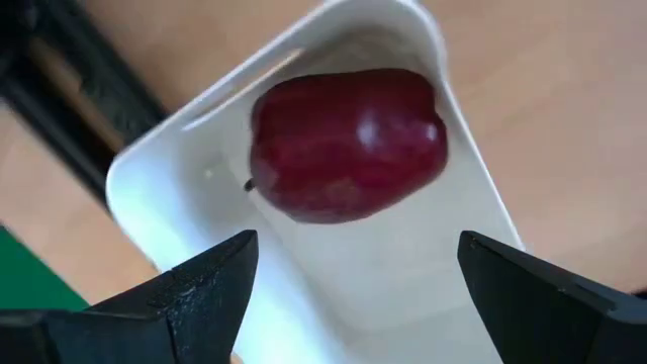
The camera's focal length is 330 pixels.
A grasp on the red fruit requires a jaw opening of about 7.3 cm.
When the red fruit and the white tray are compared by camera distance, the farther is the white tray.
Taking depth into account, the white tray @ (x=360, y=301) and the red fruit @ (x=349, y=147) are 15.1 cm apart.
